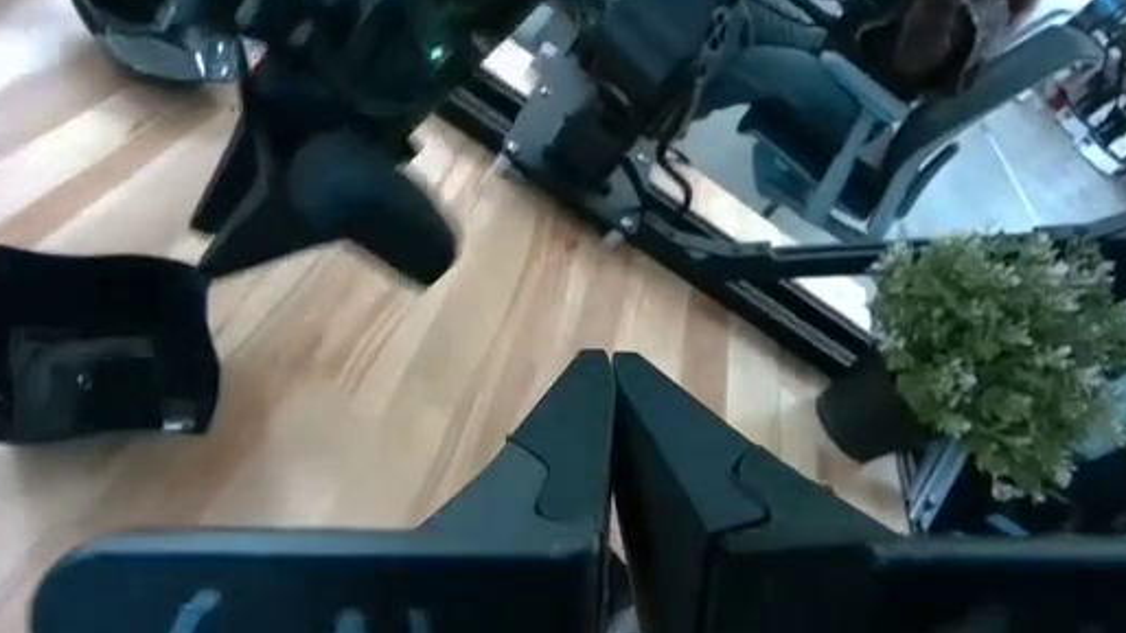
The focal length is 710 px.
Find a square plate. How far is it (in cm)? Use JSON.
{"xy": [79, 349], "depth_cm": 30.5}
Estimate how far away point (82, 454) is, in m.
0.284
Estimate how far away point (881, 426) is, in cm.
53.7
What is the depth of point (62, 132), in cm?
37.2
